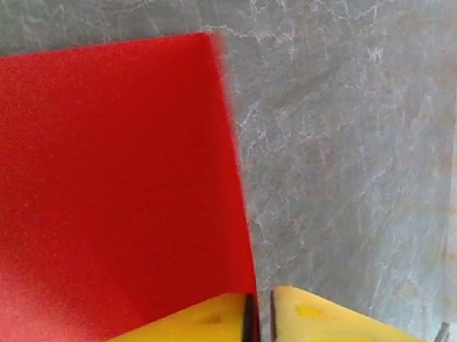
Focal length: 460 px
Question: How far would my fingertips travel in a straight line to get to the red paper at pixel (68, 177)?
Options: 5.8 cm | 3.8 cm | 2.5 cm
Answer: 5.8 cm

